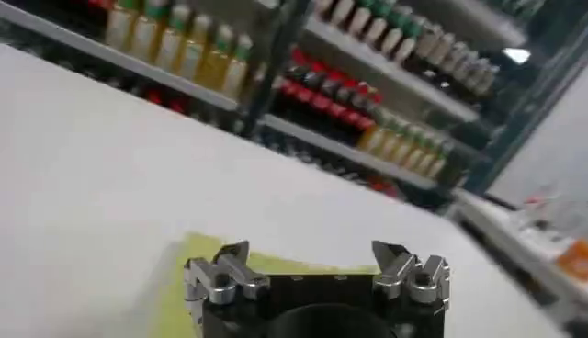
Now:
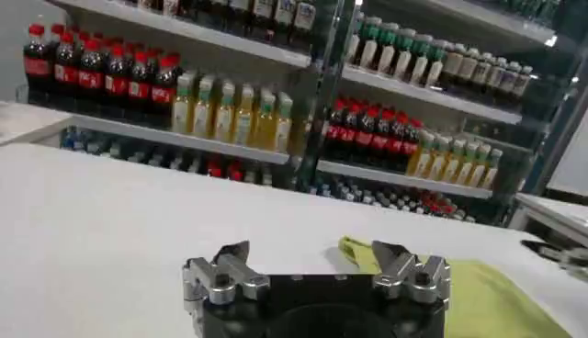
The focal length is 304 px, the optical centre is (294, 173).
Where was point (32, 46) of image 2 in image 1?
out of view
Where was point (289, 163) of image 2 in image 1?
[237, 112]
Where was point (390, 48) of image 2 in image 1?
[365, 11]
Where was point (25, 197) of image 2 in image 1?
out of view
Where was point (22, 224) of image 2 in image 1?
out of view
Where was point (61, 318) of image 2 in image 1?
out of view
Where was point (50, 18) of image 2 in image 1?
out of view
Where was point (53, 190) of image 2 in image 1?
out of view
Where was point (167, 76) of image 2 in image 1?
out of view
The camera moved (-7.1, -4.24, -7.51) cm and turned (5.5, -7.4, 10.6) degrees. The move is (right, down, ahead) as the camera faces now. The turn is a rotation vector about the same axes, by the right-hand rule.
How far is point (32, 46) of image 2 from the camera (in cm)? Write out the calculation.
Same point in image 1: out of view, so can't triangulate
Estimated depth ≈ 86.6 cm
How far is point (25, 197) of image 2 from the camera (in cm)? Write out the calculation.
Same point in image 1: out of view, so can't triangulate
Estimated depth ≈ 48.6 cm
